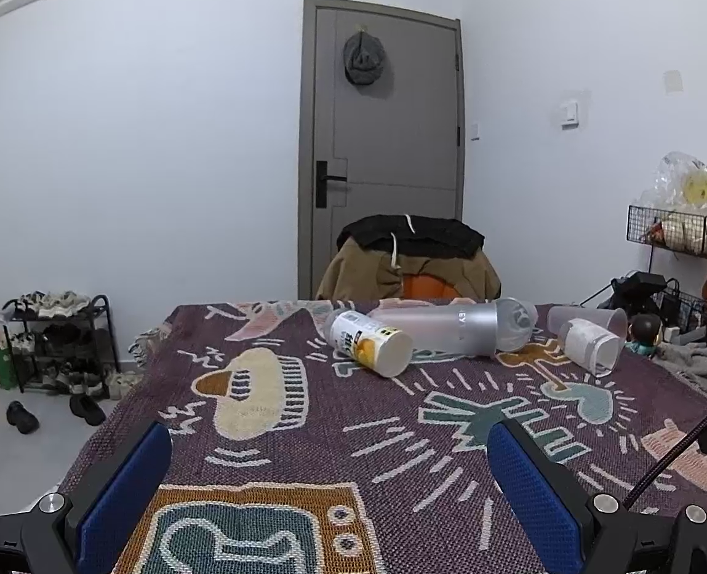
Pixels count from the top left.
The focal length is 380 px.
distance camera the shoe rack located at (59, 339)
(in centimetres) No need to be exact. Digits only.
148

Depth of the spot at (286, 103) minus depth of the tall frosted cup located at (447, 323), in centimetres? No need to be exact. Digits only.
115

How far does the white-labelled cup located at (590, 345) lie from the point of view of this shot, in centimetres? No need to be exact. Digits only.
48

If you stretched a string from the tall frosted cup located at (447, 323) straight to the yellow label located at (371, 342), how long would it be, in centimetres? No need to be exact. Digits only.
13

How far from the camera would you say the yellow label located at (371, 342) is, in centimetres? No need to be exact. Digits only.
46

